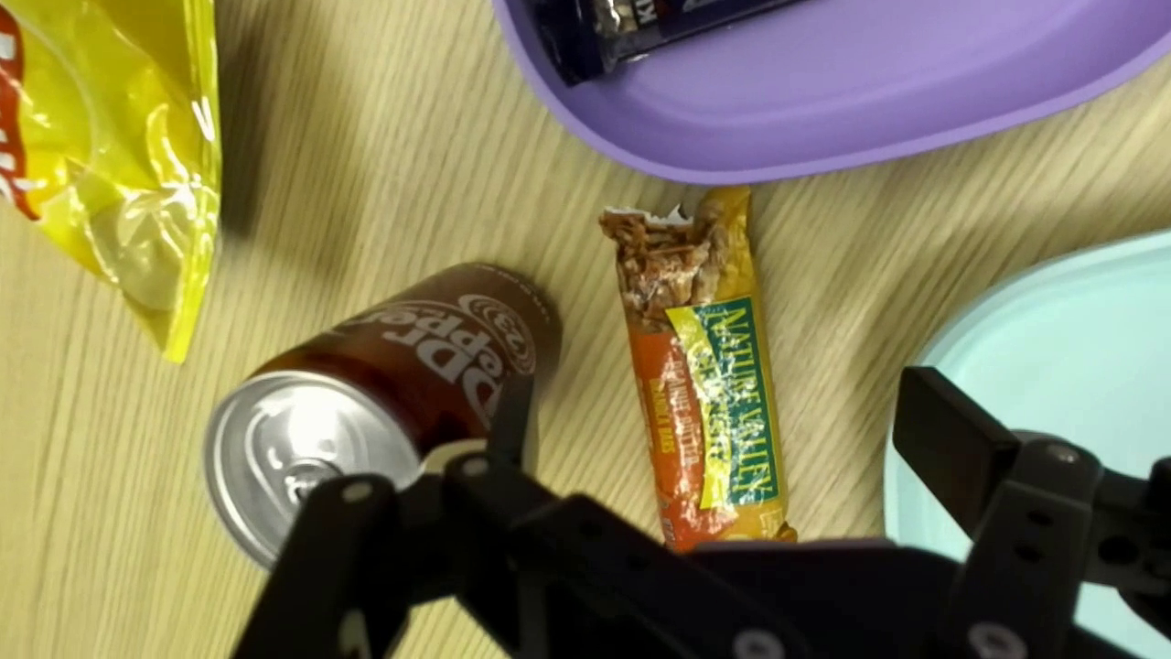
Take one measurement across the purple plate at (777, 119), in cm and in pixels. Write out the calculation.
True span ≈ 13.6 cm
Edges: (536, 92), (1102, 92)
Span in the image = 1102 − 536 = 566 px
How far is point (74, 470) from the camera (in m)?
0.30
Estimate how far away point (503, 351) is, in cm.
18.1
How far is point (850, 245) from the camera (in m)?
0.20
